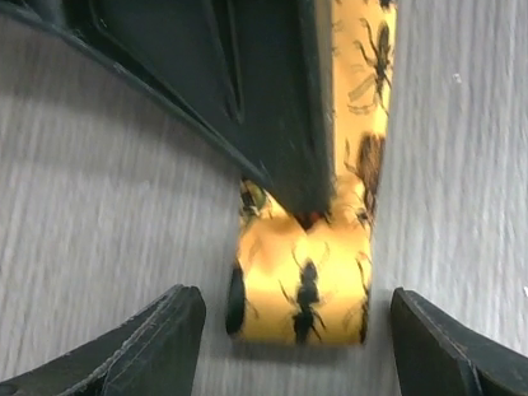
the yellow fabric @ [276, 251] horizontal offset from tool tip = Left 0.5 cm
